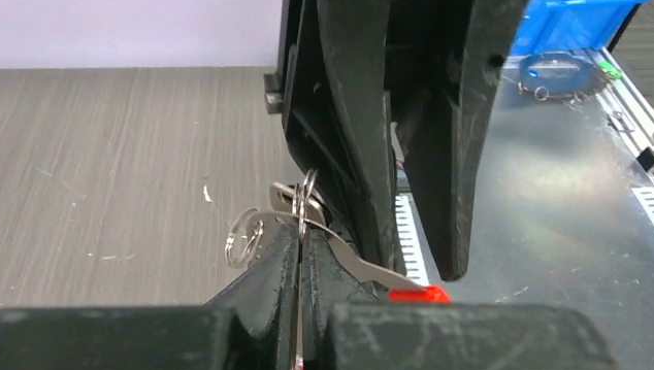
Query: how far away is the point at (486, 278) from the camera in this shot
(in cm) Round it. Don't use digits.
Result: fifty-six centimetres
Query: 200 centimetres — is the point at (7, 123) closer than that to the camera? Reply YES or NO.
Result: YES
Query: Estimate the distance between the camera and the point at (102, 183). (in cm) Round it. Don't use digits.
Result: sixty-one centimetres
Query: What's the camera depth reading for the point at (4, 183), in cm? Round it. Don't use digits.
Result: sixty centimetres
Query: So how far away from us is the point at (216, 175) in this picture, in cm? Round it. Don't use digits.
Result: sixty-three centimetres
